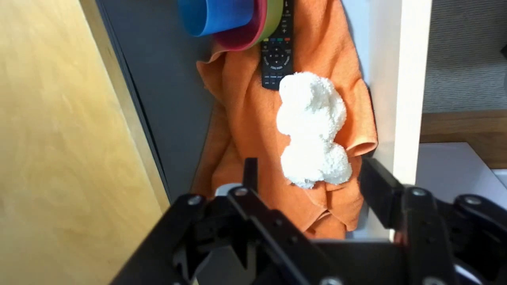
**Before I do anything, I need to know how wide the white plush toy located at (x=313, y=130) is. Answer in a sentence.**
The real-world width of the white plush toy located at (x=313, y=130) is close to 0.088 m.

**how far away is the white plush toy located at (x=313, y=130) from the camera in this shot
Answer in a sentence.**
Seen from the camera, the white plush toy located at (x=313, y=130) lies at a depth of 0.393 m.

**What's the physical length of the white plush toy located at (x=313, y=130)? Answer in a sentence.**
Physically, the white plush toy located at (x=313, y=130) is about 0.150 m in length.

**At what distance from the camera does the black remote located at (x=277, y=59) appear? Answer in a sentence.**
The distance between the lens and the black remote located at (x=277, y=59) is 0.416 m.

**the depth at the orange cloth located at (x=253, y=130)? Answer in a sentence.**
The orange cloth located at (x=253, y=130) sits 0.461 m from the camera.

